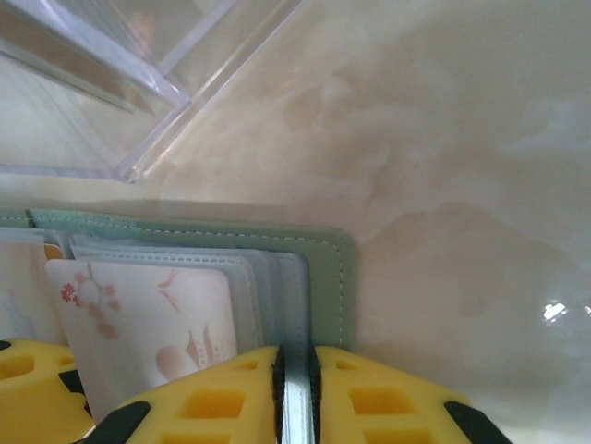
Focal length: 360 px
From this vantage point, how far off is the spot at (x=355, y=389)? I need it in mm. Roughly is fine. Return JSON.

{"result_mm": 70}

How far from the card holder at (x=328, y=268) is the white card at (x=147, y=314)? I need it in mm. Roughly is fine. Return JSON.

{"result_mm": 48}

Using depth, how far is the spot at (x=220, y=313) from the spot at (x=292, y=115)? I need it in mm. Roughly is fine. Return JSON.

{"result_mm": 49}

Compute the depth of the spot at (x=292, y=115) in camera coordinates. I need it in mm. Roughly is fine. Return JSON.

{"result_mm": 80}

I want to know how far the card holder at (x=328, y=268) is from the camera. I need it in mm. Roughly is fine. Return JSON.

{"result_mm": 87}

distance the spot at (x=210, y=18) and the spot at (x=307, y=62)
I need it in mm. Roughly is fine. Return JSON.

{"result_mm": 25}

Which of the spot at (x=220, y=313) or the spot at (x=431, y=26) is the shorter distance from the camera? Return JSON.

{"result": "spot at (x=431, y=26)"}

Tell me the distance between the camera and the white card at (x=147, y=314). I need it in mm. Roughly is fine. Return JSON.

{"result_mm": 93}

